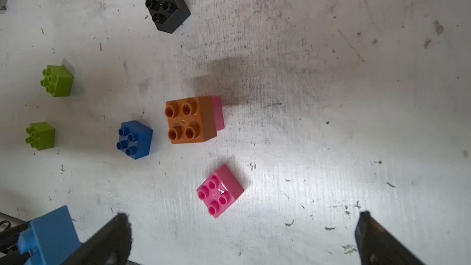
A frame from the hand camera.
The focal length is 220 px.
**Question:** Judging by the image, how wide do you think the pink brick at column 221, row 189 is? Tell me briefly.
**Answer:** Something like 3.6 cm.

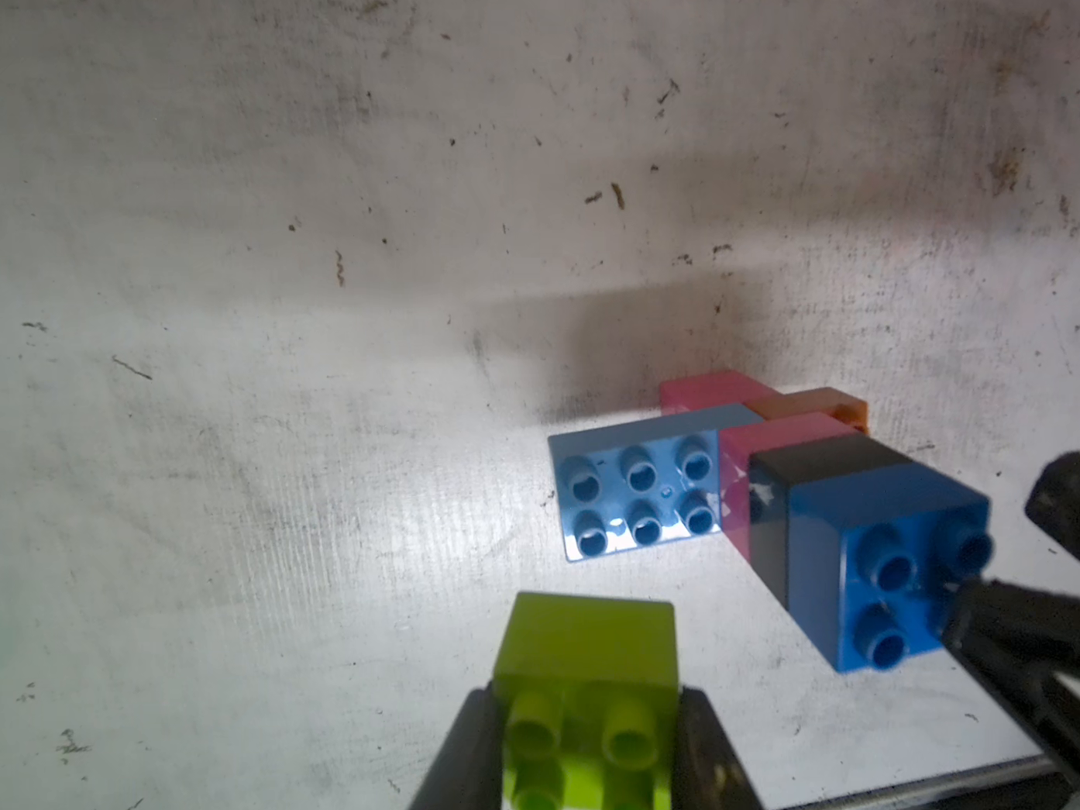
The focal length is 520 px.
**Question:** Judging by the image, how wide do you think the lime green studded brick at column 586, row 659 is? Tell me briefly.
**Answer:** Something like 2.9 cm.

